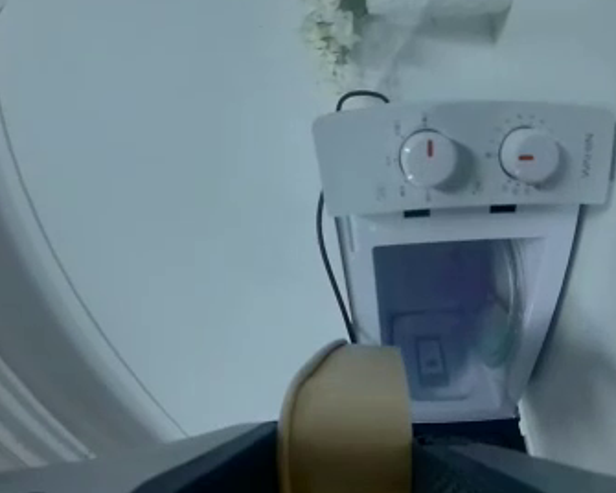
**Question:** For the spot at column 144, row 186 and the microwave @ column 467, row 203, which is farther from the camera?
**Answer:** The spot at column 144, row 186.

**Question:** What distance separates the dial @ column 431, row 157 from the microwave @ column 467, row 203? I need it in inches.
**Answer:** 2.1 in.

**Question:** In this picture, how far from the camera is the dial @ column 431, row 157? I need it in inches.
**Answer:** 8.5 in.

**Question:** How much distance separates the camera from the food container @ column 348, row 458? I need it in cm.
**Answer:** 7.9 cm.

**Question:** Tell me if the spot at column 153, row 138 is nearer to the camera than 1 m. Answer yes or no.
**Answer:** Yes.

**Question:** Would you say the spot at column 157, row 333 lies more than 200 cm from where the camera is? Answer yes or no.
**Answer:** No.

